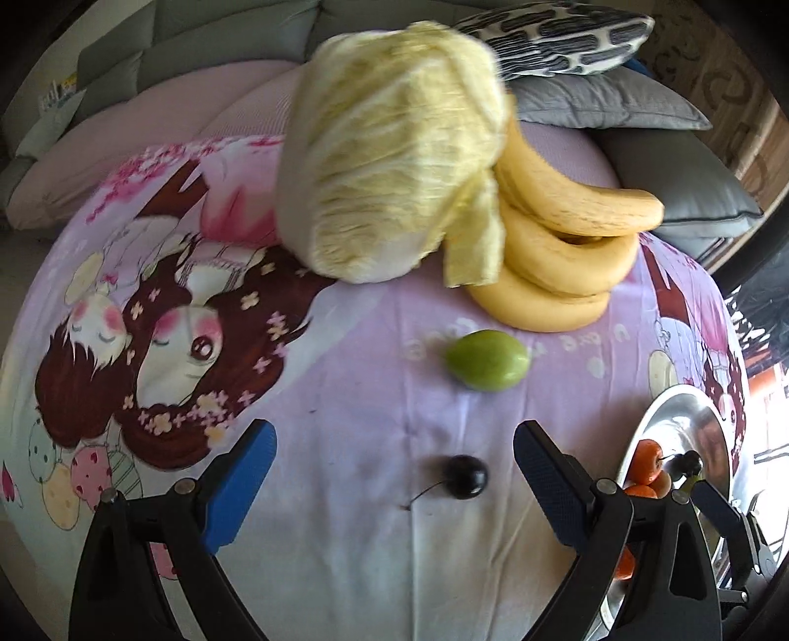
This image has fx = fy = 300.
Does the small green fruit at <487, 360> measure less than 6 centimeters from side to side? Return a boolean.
true
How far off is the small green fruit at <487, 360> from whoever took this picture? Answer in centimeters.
17.1 centimeters
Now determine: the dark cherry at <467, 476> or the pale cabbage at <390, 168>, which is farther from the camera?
the dark cherry
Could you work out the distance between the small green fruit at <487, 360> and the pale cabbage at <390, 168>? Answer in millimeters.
118 millimeters
